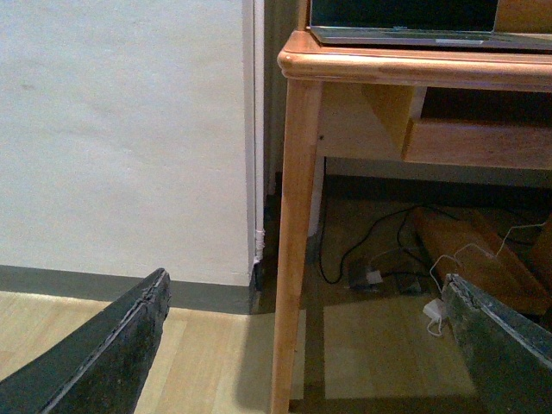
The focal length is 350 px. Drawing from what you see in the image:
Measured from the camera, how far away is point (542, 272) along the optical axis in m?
1.10

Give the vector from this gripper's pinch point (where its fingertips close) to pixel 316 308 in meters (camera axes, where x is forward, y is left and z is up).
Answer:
(0.951, -0.118, -0.274)

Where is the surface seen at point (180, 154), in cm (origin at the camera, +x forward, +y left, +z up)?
(74.0, 20.4, 12.3)

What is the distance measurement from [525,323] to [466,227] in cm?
139.4

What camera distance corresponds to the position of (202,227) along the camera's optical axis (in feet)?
2.75

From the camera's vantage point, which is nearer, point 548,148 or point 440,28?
point 548,148

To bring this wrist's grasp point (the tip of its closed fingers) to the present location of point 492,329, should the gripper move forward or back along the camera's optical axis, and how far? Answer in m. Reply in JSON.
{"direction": "back", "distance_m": 0.021}

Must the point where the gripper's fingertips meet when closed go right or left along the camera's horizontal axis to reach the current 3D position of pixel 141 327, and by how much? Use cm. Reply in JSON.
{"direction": "left", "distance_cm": 4.1}

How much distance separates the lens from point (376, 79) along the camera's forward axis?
34.1 cm

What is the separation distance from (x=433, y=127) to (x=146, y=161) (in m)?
0.60

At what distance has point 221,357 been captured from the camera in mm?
886

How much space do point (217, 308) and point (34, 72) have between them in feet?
2.31

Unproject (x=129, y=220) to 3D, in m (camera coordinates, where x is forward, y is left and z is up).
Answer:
(0.838, 0.356, -0.021)

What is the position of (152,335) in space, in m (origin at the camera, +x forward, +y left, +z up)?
(0.089, 0.032, -0.032)

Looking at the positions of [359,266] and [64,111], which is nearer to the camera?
[64,111]

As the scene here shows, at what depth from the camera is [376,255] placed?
1.27 meters

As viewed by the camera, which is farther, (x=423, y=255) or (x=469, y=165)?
(x=423, y=255)

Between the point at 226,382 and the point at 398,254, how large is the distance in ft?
2.52

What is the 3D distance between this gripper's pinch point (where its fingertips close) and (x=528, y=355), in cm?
5.4

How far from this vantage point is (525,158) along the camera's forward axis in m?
0.37

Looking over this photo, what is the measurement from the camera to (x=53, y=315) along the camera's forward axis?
95.7 cm

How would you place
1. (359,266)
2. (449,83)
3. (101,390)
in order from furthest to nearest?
1. (359,266)
2. (449,83)
3. (101,390)

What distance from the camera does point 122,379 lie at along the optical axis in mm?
77

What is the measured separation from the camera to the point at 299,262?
502 mm

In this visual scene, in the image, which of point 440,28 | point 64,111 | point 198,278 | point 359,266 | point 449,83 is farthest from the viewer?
point 359,266

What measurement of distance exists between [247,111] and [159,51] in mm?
193

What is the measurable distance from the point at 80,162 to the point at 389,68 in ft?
2.28
